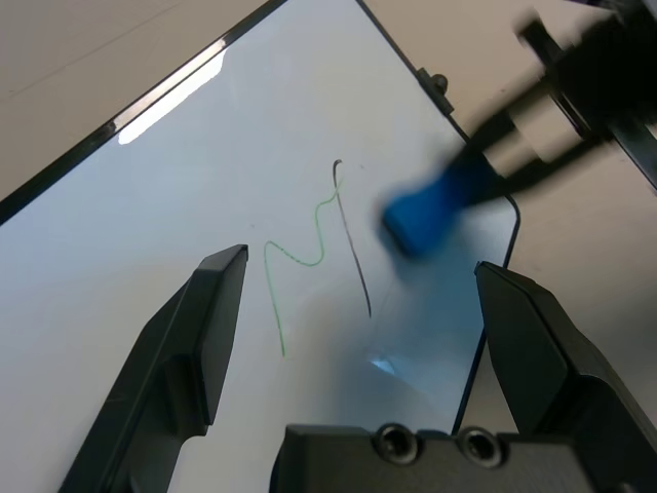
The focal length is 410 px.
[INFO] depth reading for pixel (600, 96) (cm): 16.2
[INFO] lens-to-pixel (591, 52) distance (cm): 16.8
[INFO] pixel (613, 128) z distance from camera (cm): 16.5
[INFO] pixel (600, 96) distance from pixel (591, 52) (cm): 2.1
